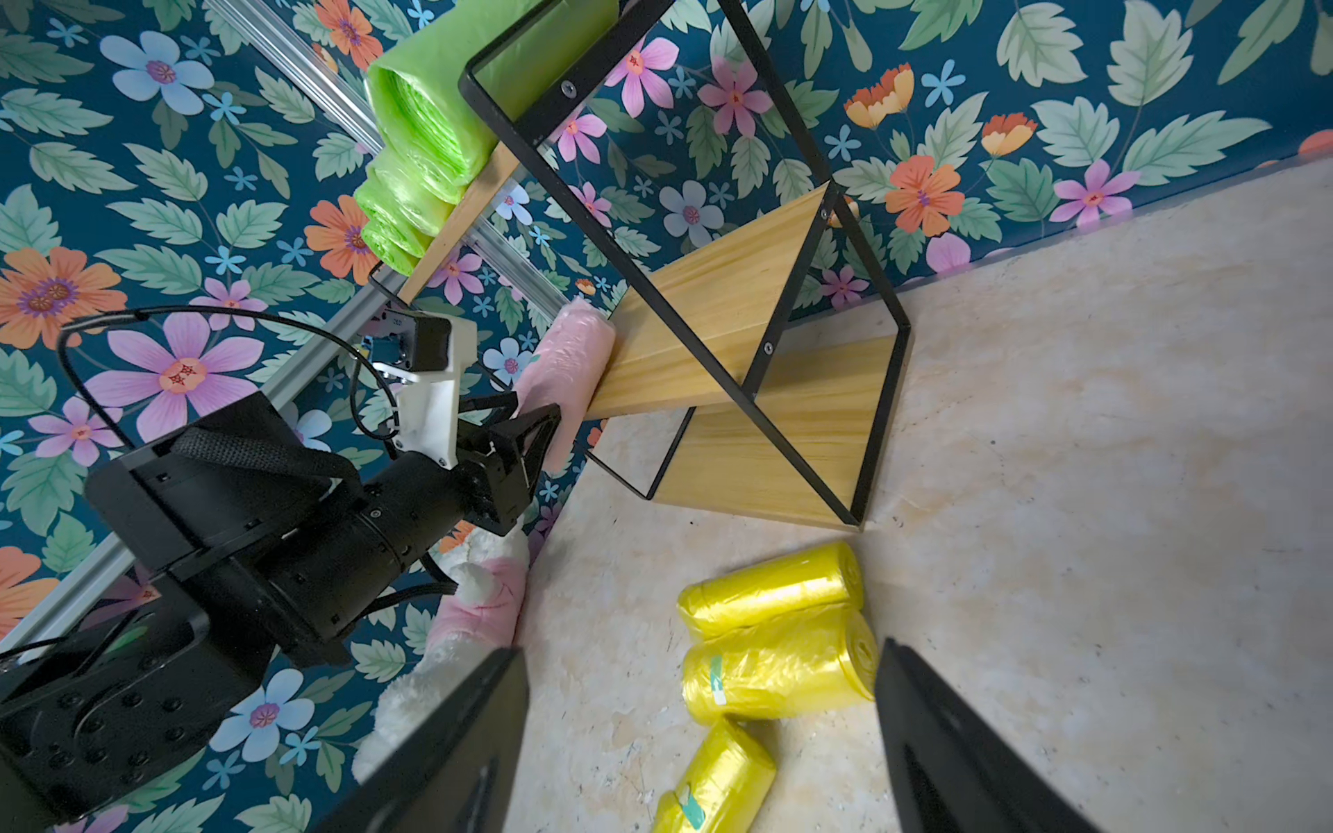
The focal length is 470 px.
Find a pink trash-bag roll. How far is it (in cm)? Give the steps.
Pixel: (571, 357)
Endpoints: (524, 369), (590, 396)
Apparent size = sqrt((590 - 524)^2 + (396 - 369)^2) = 71 px
Actual size: about 6.4 cm
Distance from the camera = focal length * actual size / apparent size = 470 * 6.4 / 71 = 42.4 cm
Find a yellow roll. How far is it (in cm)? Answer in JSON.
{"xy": [816, 577], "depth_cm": 32.7}
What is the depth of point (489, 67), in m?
0.20
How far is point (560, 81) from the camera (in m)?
0.22
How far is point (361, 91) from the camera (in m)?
0.64
